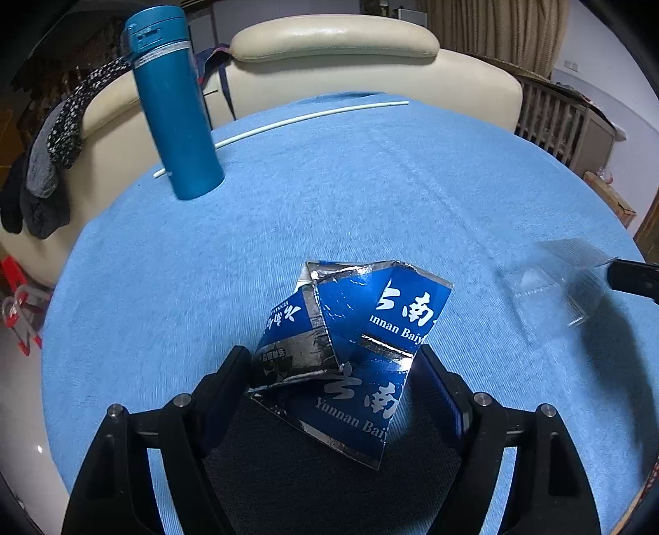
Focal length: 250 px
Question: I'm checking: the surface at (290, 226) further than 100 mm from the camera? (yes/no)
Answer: yes

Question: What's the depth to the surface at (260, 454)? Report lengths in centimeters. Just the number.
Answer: 10.7

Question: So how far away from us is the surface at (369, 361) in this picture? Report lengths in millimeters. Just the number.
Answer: 91

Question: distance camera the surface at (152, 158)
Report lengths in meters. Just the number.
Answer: 0.558

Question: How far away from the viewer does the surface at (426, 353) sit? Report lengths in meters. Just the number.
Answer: 0.094

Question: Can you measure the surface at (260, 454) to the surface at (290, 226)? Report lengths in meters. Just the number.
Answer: 0.179

